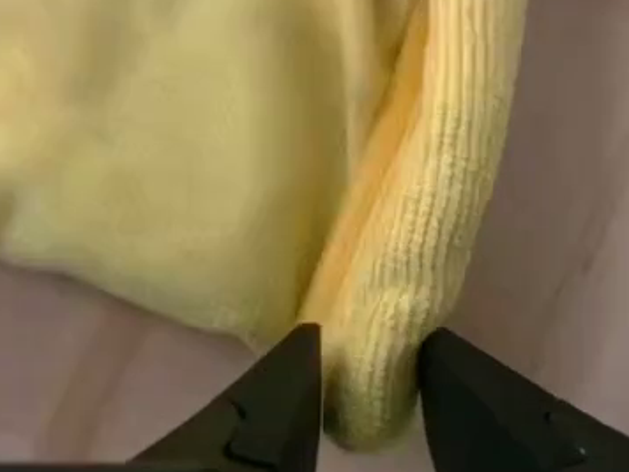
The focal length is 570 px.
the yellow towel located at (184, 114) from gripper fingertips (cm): 6.1
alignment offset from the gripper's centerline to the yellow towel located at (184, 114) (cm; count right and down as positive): -3.9, -4.2
